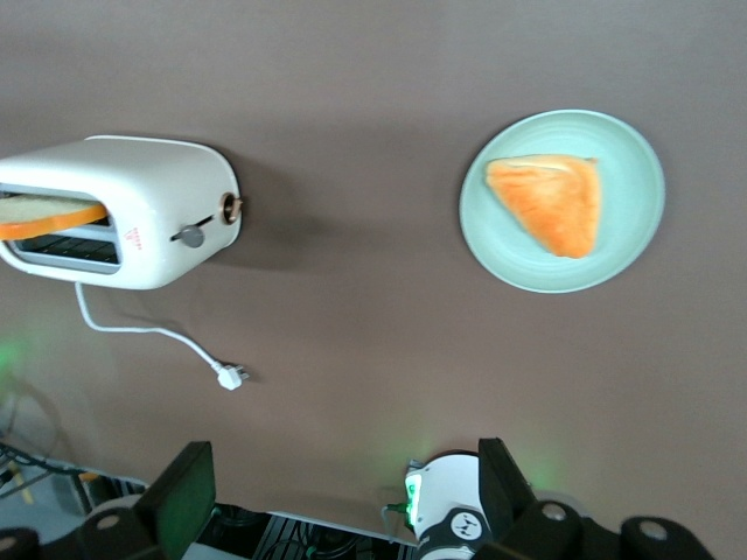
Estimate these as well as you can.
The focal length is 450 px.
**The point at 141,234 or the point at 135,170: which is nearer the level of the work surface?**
the point at 135,170

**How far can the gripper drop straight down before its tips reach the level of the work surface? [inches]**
15.8 in

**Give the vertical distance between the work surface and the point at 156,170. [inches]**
4.7 in

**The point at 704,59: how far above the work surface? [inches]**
0.0 in

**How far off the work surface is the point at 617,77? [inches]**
0.0 in

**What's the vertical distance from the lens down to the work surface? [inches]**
20.2 in

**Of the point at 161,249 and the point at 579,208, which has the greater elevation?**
the point at 161,249

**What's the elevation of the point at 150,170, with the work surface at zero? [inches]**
4.9 in

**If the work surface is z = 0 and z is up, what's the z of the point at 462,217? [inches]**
0.8 in

